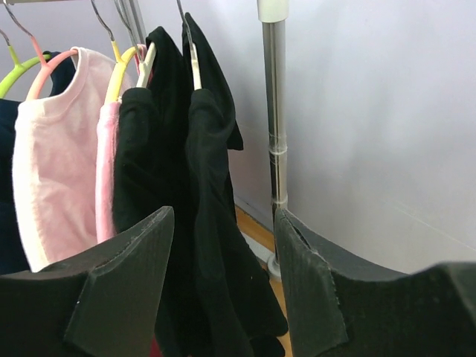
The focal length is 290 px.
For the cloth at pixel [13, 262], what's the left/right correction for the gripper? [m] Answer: 0.187 m left
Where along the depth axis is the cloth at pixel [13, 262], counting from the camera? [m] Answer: 0.249 m
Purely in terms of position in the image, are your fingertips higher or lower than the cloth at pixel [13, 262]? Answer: higher
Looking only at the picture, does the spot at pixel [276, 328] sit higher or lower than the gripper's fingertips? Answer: lower
